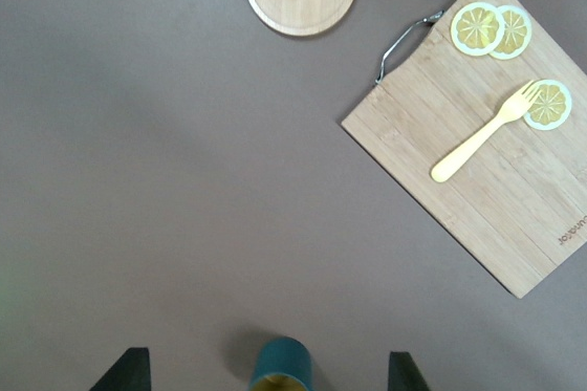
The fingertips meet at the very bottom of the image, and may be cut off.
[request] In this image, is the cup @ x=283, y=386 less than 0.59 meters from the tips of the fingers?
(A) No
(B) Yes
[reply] (B) Yes
